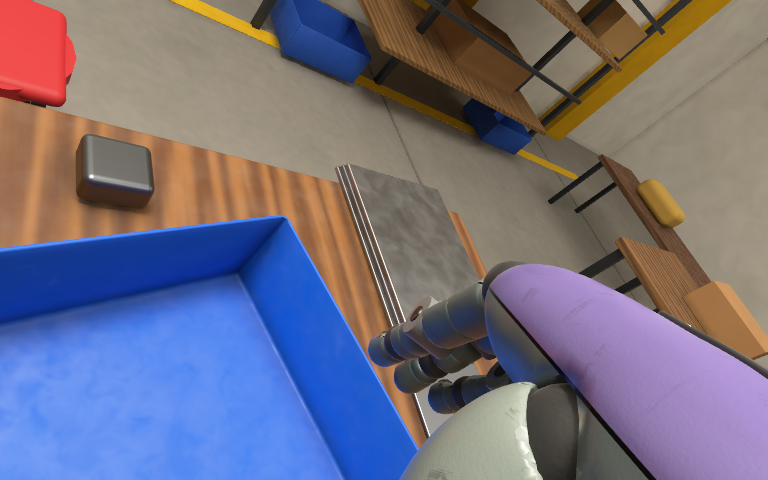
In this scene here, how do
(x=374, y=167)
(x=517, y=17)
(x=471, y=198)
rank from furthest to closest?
(x=517, y=17) → (x=471, y=198) → (x=374, y=167)

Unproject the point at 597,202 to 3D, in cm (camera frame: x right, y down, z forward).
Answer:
(249.5, -43.8, 572.7)

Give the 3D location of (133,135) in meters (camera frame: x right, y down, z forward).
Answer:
(-0.394, -0.164, 0.771)

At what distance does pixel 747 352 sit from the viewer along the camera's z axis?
239.5 cm

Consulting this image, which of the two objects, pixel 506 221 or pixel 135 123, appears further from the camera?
pixel 506 221

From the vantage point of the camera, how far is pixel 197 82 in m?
2.322

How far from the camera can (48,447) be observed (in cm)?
47.6

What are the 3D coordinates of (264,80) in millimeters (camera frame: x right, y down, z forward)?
(-659, -879, 2700)

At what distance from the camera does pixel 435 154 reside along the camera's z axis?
3587 millimetres

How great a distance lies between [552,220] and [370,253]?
12.320 ft

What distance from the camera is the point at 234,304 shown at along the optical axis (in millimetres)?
705

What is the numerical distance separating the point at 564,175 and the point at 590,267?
301.1 centimetres

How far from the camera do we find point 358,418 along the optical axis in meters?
0.626

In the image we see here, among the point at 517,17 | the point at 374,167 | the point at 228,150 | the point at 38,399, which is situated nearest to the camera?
the point at 38,399

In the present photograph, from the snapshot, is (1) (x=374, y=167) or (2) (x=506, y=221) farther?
(2) (x=506, y=221)

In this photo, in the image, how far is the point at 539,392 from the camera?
8.3 centimetres

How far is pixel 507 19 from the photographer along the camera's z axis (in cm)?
462.5

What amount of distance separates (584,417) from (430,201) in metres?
1.132

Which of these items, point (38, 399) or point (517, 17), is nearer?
point (38, 399)

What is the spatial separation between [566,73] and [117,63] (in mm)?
4855

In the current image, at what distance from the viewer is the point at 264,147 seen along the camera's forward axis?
2364 mm

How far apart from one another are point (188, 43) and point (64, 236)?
2.166 metres
